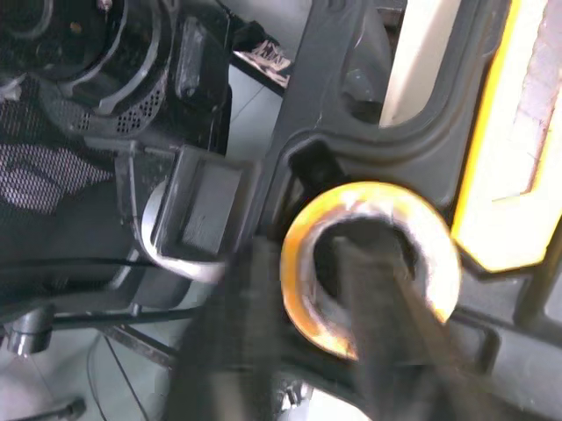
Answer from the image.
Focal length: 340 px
Q: Estimate depth: point <416, 161>. In cm, please. No need to be exact.
A: 10
Q: Find the depth of point <333, 212>. In cm, please. No need to be exact.
A: 9
Q: What's the camera-distance offset of point <475, 203> beyond point <384, 333> in cm? No need to be exact.
A: 3
Q: What depth does the camera see point <502, 71> at in cm? No need to be exact.
A: 9
Q: Point <154, 285> is how far from the camera in cm? No need to be exact.
A: 56
Q: From where this photo was taken, how far away is point <171, 32> in cm? No need to be exact.
A: 22
Q: Determine the distance from point <171, 32> to point <154, 285>. In cm, please. No need to be exact.
A: 43
